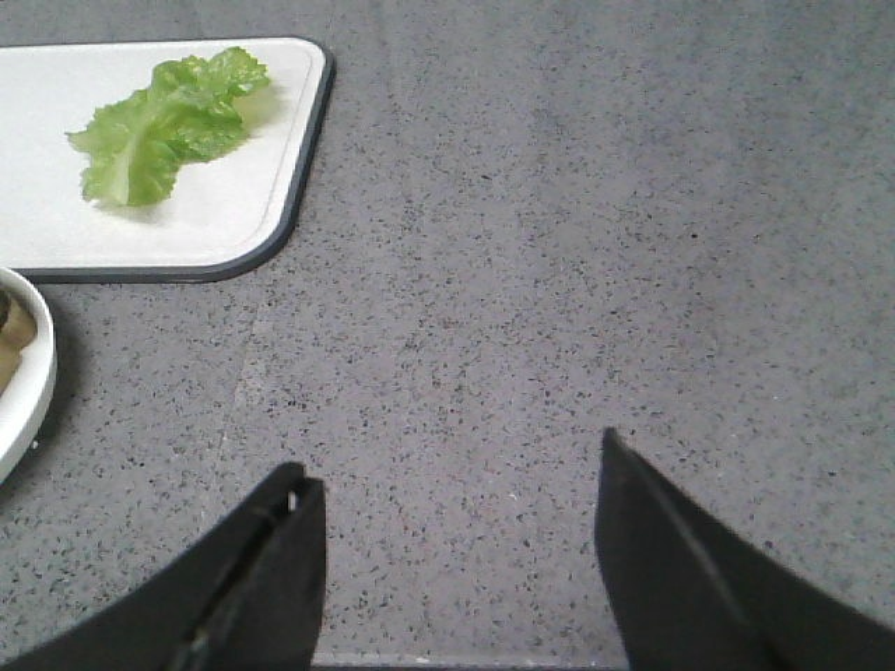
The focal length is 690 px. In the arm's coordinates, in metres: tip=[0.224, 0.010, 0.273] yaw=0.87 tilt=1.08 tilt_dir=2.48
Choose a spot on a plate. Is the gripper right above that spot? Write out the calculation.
Plate: pixel (25, 397)
Going straight down, the gripper lands: below the picture
Error right in the picture ≈ -0.215 m
Error up in the picture ≈ 0.137 m
Picture right, in the arm's axes = (cos(yaw), sin(yaw)) = (cos(0.87), sin(0.87)) = (0.645, 0.764)
Picture up, in the arm's axes = (-sin(yaw), cos(yaw)) = (-0.764, 0.645)
Move = error right × picture right + error up × picture up = -0.215 × (0.645, 0.764) + 0.137 × (-0.764, 0.645) = (-0.243, -0.076) m
Goal = tip + move = (0.224, 0.010) + (-0.243, -0.076) = (-0.019, -0.066) m
Distance to move = √((-0.243)² + (-0.076)²) = 0.255 m
Lined up (within 0.02 m)? 0.255 ≥ 0.02, so no
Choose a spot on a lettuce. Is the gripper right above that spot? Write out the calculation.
Lettuce: pixel (175, 122)
Going straight down, the gripper lands: below the picture
Error right in the picture ≈ -0.187 m
Error up in the picture ≈ 0.336 m
Picture right, in the arm's axes = (cos(yaw), sin(yaw)) = (cos(0.87), sin(0.87)) = (0.645, 0.764)
Picture up, in the arm's axes = (-sin(yaw), cos(yaw)) = (-0.764, 0.645)
Move = error right × picture right + error up × picture up = -0.187 × (0.645, 0.764) + 0.336 × (-0.764, 0.645) = (-0.377, 0.074) m
Goal = tip + move = (0.224, 0.010) + (-0.377, 0.074) = (-0.153, 0.084) m
Distance to move = √((-0.377)² + 0.074²) = 0.384 m
Lined up (within 0.02 m)? 0.384 ≥ 0.02, so no
